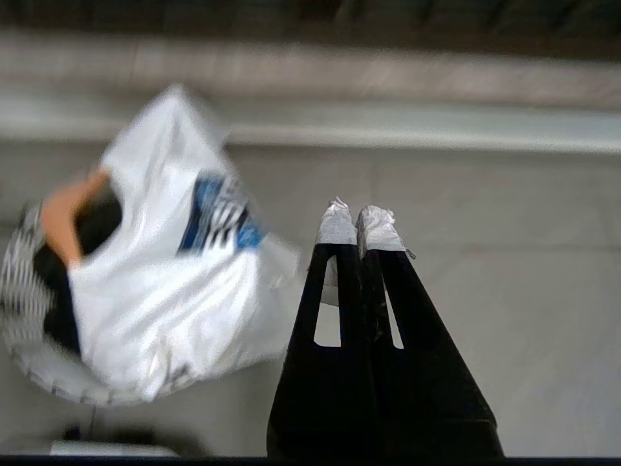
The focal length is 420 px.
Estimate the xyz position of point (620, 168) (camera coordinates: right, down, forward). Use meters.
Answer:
(0.781, -0.162, 1.034)

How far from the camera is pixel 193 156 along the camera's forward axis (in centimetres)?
67.0

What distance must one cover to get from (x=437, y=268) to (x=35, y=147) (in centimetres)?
98.6

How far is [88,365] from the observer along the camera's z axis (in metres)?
0.590

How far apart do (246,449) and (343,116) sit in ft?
2.348

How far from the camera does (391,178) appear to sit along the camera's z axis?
101.7cm

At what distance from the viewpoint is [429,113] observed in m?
0.889

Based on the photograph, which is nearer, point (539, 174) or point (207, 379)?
point (207, 379)

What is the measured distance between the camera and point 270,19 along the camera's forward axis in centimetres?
77.4

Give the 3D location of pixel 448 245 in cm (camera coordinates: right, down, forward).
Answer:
(32.1, 2.8, 96.6)

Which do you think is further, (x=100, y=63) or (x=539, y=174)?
(x=539, y=174)

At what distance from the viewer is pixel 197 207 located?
613 millimetres

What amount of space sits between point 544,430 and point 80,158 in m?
1.195

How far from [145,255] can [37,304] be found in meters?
0.196

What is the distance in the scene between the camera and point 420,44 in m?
0.787

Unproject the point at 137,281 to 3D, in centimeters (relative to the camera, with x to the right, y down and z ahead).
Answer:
(-24.0, 6.7, 58.8)

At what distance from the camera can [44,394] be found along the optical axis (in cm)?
86.6

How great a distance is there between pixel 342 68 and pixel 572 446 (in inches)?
35.17

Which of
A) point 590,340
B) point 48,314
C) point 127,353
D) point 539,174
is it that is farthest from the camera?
point 539,174

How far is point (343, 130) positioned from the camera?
0.953 metres

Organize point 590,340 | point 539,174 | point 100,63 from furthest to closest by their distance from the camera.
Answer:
point 539,174 → point 590,340 → point 100,63

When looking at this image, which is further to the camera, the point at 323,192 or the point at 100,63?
the point at 323,192

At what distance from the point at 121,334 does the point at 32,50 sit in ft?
1.929
